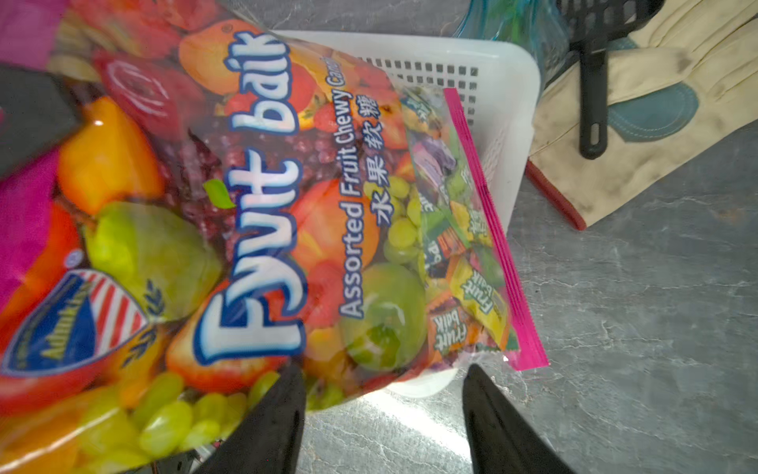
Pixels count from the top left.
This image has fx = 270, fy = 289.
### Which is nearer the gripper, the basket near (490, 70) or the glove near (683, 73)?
basket

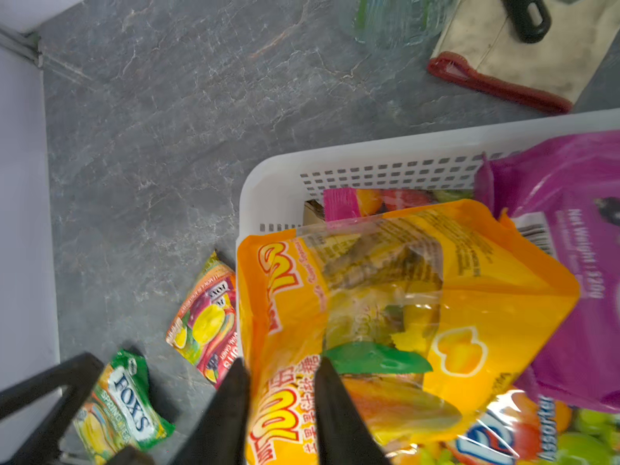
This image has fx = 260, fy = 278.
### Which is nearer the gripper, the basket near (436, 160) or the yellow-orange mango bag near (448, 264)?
yellow-orange mango bag

